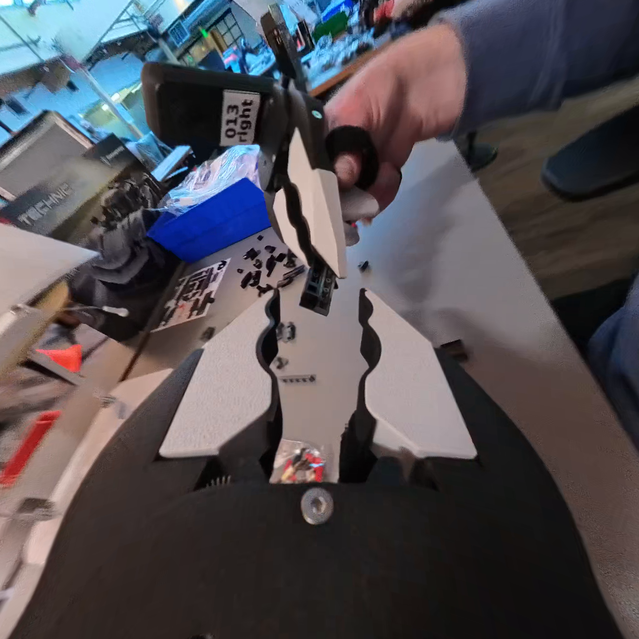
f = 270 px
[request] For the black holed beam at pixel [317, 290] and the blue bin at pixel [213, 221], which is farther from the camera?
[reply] the blue bin
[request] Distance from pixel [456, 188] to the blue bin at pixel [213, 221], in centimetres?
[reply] 42.6 centimetres
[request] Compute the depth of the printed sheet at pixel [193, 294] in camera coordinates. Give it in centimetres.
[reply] 53.0 centimetres
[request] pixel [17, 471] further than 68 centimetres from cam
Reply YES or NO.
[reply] YES
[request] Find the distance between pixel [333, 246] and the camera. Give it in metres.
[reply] 0.155 metres
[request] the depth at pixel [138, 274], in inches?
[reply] 22.4 inches
